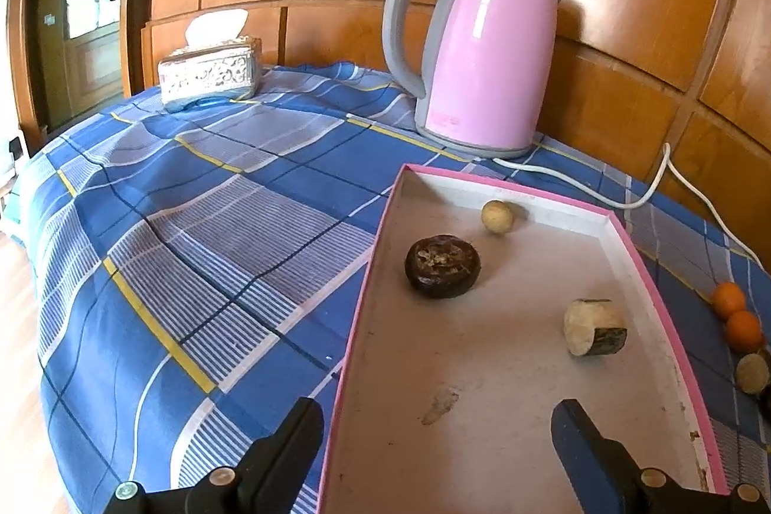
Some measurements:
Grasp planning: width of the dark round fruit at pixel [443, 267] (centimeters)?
4.5 centimeters

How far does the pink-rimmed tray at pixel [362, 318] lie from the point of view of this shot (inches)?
6.7 inches

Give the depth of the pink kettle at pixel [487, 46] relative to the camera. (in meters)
0.293 meters

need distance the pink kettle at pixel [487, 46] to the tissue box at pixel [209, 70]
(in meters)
0.434 meters

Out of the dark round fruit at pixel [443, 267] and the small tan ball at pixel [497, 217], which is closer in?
the dark round fruit

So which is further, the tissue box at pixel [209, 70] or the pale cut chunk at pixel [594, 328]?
the tissue box

